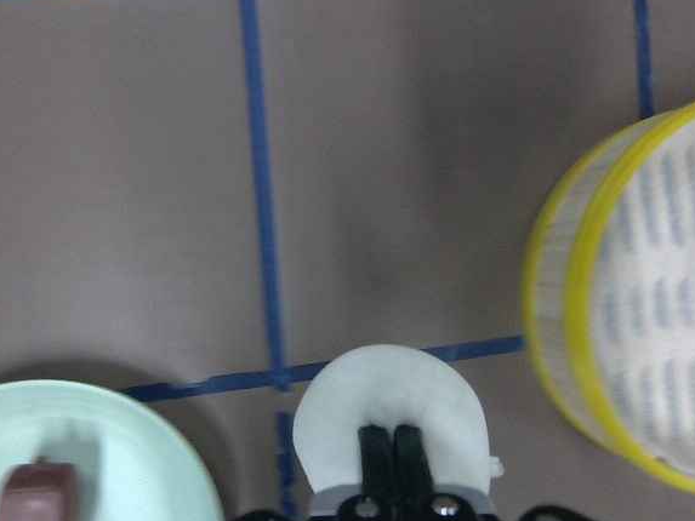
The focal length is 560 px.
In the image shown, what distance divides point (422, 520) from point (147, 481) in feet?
0.865

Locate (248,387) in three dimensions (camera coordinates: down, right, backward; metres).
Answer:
(0.076, -0.060, -0.337)

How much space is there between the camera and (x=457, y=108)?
0.347 metres

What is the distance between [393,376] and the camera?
16.7cm

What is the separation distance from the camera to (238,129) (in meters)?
0.333

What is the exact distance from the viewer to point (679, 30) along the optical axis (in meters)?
0.360

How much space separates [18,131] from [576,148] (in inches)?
13.16

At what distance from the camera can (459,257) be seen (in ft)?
1.147

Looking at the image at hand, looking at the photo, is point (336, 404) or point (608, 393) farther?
point (608, 393)

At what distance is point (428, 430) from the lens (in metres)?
0.155

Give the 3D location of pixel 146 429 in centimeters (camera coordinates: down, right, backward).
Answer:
(9.5, -11.3, -31.6)

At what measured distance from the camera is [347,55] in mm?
338

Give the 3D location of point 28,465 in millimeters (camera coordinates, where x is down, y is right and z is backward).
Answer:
(109, -169, -296)

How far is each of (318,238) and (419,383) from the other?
0.186m

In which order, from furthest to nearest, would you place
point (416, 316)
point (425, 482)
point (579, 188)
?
point (416, 316)
point (579, 188)
point (425, 482)

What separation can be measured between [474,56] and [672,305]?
0.605 ft

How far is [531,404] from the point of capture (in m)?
0.358

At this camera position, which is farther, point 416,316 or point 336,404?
point 416,316

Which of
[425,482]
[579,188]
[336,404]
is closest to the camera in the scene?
[425,482]

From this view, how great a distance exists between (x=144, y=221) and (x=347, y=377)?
0.679 feet

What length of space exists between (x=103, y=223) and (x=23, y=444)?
134 mm

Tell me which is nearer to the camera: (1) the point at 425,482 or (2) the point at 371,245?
(1) the point at 425,482

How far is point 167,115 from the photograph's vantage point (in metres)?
0.329
